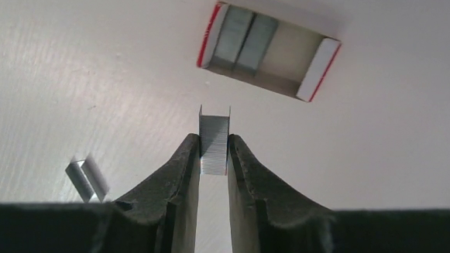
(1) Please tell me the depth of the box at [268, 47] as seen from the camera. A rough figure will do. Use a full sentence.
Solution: The estimated depth of the box at [268, 47] from the camera is 18 centimetres.
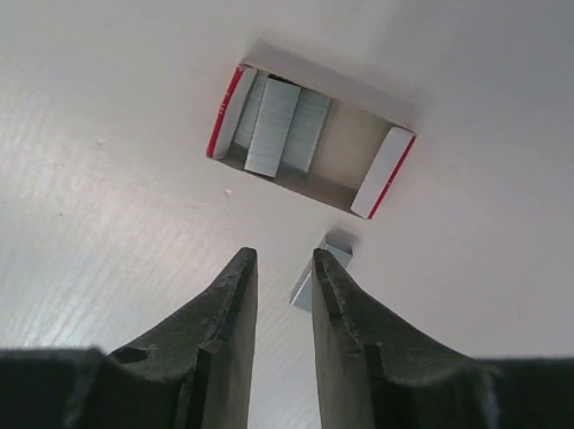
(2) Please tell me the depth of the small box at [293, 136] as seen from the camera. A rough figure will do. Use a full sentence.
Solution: The estimated depth of the small box at [293, 136] from the camera is 18 centimetres.
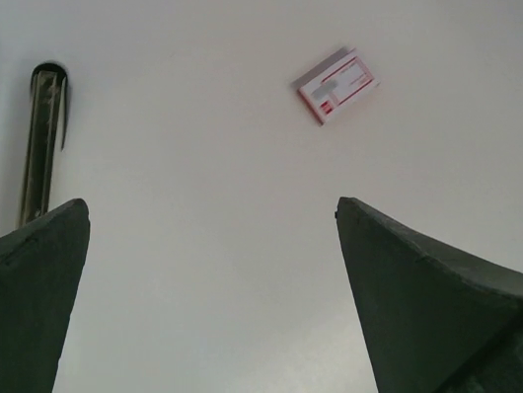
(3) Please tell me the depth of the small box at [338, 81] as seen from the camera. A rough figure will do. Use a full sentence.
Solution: The estimated depth of the small box at [338, 81] from the camera is 39 centimetres.
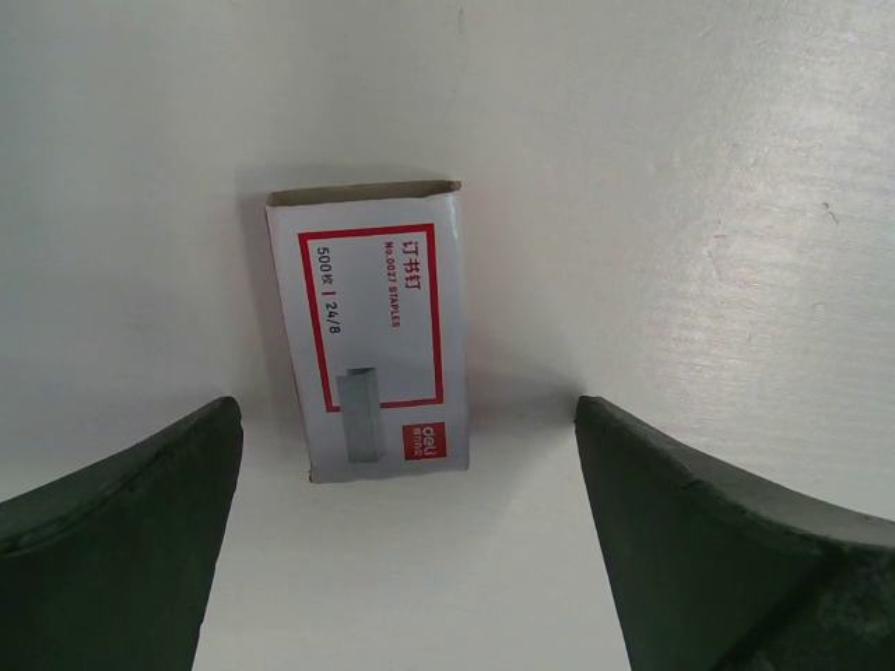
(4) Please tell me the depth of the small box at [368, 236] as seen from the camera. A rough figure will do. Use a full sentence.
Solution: The estimated depth of the small box at [368, 236] from the camera is 12 centimetres.
